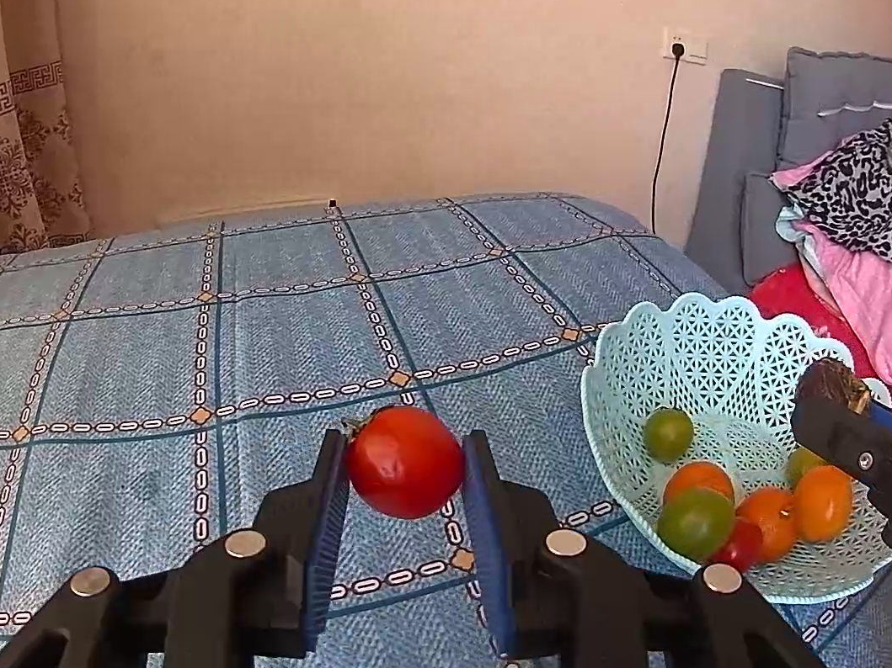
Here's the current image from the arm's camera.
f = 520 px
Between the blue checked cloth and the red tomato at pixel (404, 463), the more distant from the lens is the blue checked cloth.
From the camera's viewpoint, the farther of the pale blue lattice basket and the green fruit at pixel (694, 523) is the pale blue lattice basket.
